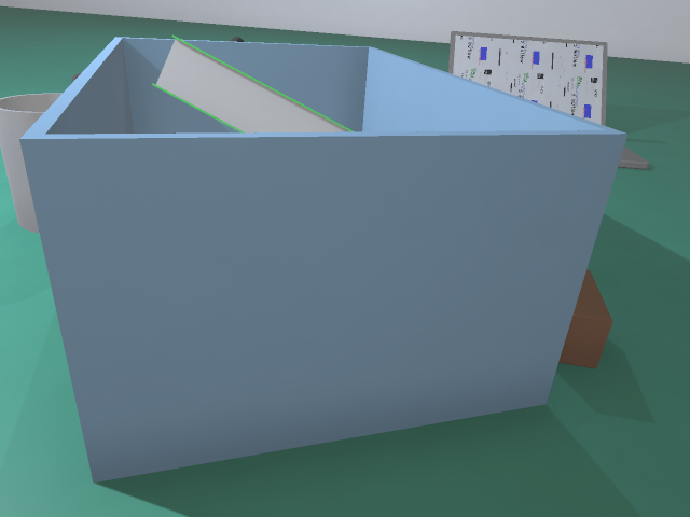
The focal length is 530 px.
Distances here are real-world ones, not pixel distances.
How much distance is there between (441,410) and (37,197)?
0.232 metres

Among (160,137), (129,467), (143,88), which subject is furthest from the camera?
(143,88)

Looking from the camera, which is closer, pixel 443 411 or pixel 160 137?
pixel 160 137

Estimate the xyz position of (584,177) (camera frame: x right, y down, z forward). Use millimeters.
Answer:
(118, -40, 261)

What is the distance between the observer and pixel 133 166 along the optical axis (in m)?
0.199

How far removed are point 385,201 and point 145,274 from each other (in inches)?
4.20

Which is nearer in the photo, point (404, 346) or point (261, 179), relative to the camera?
point (261, 179)

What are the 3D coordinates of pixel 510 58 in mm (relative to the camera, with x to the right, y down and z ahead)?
(324, -392, 1041)

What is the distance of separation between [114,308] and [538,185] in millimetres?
200

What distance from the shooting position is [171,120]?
54.8cm

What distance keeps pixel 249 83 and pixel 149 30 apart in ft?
8.245

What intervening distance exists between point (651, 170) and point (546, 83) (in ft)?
0.966

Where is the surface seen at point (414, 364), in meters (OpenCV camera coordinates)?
(0.037, 0.057, 0.285)

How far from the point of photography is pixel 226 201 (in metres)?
0.215

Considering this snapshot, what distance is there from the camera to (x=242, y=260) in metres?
0.229

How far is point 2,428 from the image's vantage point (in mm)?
288

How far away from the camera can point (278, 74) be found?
55.8 centimetres

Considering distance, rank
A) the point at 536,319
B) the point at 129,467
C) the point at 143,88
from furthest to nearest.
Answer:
the point at 143,88
the point at 536,319
the point at 129,467

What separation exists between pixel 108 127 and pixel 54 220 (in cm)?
18.2

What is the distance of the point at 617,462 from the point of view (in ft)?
0.963

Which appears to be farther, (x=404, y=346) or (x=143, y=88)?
(x=143, y=88)

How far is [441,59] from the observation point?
2.132 m

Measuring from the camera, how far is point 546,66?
3.402 ft
